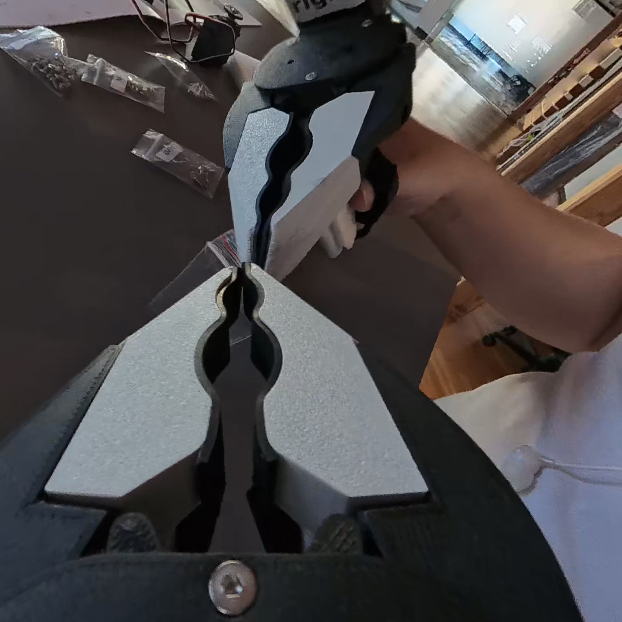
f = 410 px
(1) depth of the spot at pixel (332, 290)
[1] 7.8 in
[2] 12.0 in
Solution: [2]
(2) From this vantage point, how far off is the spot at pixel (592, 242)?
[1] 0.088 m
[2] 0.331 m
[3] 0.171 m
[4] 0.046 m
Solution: [2]
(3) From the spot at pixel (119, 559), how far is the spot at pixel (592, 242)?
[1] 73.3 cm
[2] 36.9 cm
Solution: [2]
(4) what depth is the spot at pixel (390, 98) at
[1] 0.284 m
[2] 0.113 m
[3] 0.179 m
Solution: [3]
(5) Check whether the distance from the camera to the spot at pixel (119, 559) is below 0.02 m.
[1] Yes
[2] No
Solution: [2]
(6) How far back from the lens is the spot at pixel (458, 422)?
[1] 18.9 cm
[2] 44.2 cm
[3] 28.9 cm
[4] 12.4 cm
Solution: [3]
